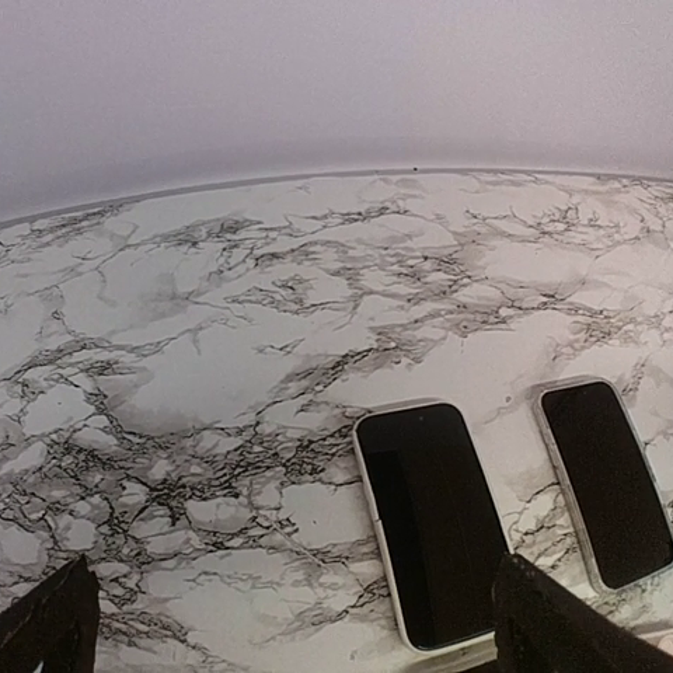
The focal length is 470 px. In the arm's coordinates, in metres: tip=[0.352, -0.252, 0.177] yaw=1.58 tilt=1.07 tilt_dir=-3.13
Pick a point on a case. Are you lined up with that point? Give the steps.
Case: at (541, 389)
Spot straight below the gripper: (297, 629)
Offset right in the picture ≈ 0.182 m
Offset up in the picture ≈ 0.150 m
Picture right, in the arm's axes = (cos(yaw), sin(yaw)) = (cos(1.58), sin(1.58)) = (-0.009, 1.000)
Picture up, in the arm's axes = (-sin(yaw), cos(yaw)) = (-1.000, -0.009)
Move = offset right · picture right + offset up · picture up = 0.182 · (-0.009, 1.000) + 0.150 · (-1.000, -0.009) = (-0.152, 0.181) m
Target = tip + move = (0.352, -0.252) + (-0.152, 0.181) = (0.200, -0.071) m
Length of the move = √((-0.152)² + 0.181²) = 0.236 m
Lined up (within 0.02 m)? 0.236 ≥ 0.02, so no
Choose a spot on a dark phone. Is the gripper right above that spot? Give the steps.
Dark phone: at (439, 519)
Spot straight below the gripper: (297, 629)
Offset right in the picture ≈ 0.083 m
Offset up in the picture ≈ 0.058 m
Picture right, in the arm's axes = (cos(yaw), sin(yaw)) = (cos(1.58), sin(1.58)) = (-0.009, 1.000)
Picture up, in the arm's axes = (-sin(yaw), cos(yaw)) = (-1.000, -0.009)
Move = offset right · picture right + offset up · picture up = 0.083 · (-0.009, 1.000) + 0.058 · (-1.000, -0.009) = (-0.059, 0.082) m
Target = tip + move = (0.352, -0.252) + (-0.059, 0.082) = (0.293, -0.170) m
Length of the move = √((-0.059)² + 0.082²) = 0.101 m
Lined up (within 0.02 m)? 0.101 ≥ 0.02, so no
